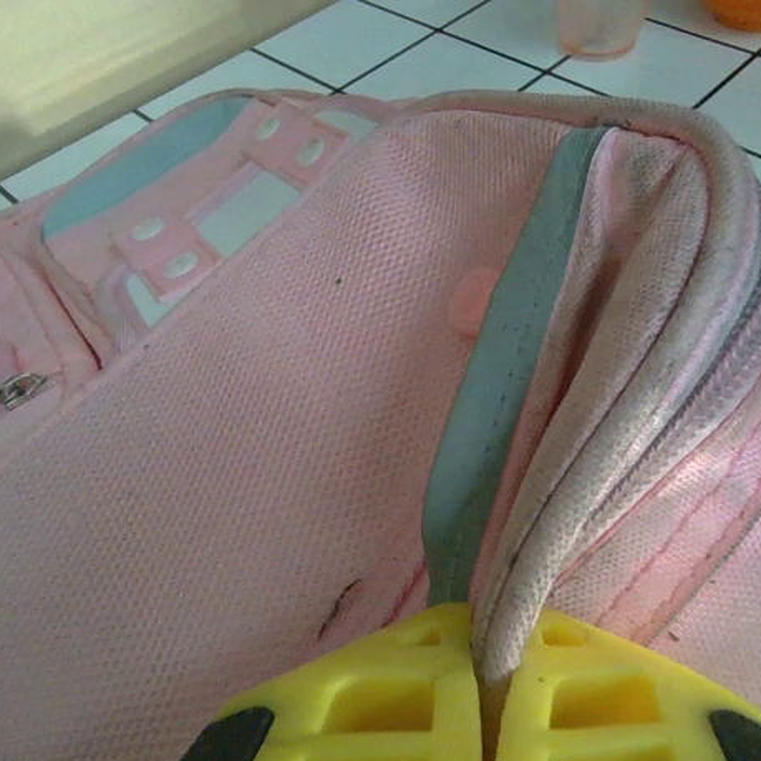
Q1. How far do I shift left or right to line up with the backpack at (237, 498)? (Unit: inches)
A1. It's 2 in to the left.

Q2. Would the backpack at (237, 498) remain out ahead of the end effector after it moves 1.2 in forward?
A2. yes

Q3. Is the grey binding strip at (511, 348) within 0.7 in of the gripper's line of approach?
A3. no

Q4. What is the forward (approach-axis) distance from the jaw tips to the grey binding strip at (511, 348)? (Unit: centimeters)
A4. 3 cm from the fingertips.

